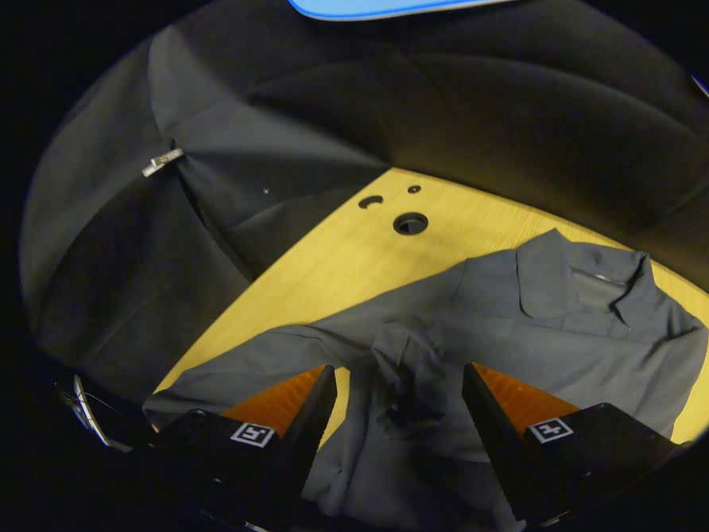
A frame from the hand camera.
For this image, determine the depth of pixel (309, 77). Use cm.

Roughly 28.8 cm.

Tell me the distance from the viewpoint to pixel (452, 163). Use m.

Roughly 0.360 m.

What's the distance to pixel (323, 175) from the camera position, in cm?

Roughly 53.3 cm.

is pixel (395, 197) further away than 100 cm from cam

No.

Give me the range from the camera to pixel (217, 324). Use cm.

Roughly 36.3 cm.

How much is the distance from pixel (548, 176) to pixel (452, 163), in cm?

Roughly 16.0 cm.

